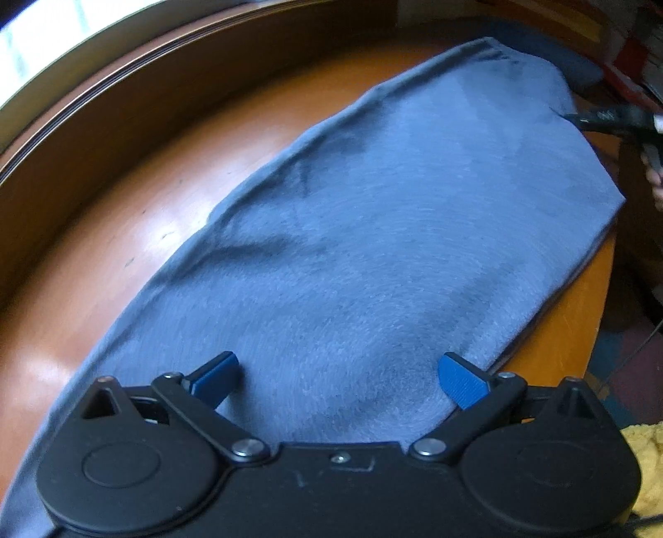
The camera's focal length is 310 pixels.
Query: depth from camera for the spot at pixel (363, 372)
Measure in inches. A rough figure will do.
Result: Somewhere near 5 in.
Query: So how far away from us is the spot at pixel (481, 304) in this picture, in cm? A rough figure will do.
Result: The spot at pixel (481, 304) sits about 15 cm away.
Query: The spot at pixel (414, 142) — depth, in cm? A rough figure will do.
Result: Depth: 21 cm.
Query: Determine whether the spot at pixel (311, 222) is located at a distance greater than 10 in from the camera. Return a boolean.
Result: False
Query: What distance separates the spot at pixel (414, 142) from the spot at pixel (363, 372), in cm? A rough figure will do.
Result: I'd say 18 cm.
